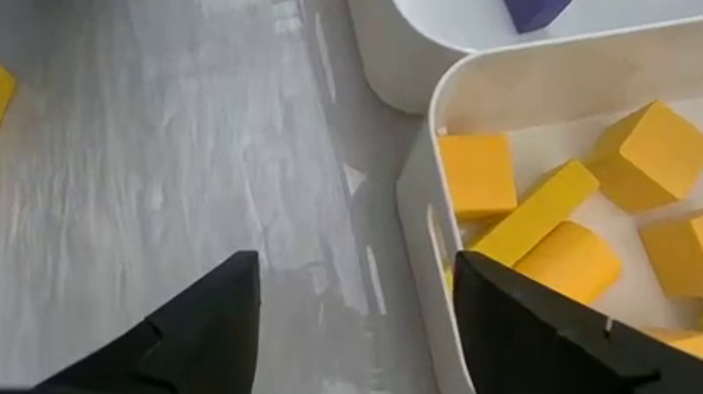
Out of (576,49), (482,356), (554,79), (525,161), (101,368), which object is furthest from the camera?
(525,161)

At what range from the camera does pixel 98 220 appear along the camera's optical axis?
21.7cm

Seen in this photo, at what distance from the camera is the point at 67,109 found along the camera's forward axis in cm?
22.5

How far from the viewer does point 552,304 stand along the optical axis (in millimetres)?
83

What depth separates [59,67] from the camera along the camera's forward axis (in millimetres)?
228

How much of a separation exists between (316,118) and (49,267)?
0.423 ft

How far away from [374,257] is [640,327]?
11.1 centimetres

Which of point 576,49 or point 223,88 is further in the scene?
point 223,88

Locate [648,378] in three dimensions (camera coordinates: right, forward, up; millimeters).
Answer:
(32, 63, -20)

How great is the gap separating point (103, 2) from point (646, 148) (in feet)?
0.788

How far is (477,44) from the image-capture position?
0.836 ft

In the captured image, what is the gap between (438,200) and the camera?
0.553ft

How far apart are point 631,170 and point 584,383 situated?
178 millimetres

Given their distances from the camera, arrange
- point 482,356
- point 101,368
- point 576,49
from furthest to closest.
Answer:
1. point 576,49
2. point 482,356
3. point 101,368

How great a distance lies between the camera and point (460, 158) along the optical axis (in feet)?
0.682

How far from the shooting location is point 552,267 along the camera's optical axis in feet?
0.686

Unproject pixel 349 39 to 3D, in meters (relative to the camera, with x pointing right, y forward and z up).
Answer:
(-0.001, 0.251, 0.073)

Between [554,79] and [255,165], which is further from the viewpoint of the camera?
[255,165]

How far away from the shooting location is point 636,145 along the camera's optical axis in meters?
0.222

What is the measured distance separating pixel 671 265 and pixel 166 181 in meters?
0.210

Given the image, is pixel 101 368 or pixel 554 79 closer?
pixel 101 368

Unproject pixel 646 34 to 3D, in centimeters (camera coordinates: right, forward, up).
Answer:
(9.3, 18.0, 5.2)

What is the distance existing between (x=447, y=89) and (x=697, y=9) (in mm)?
177
